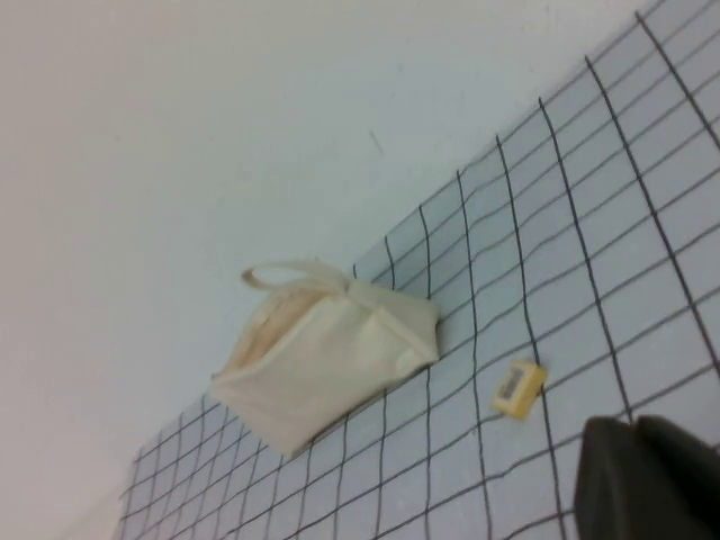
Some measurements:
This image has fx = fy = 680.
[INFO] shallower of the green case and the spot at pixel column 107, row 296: not in view
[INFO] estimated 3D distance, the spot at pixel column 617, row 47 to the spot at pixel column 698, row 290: 27.7 centimeters
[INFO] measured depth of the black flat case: no black flat case visible
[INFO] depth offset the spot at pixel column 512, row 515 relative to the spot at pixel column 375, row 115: -24.2 centimeters
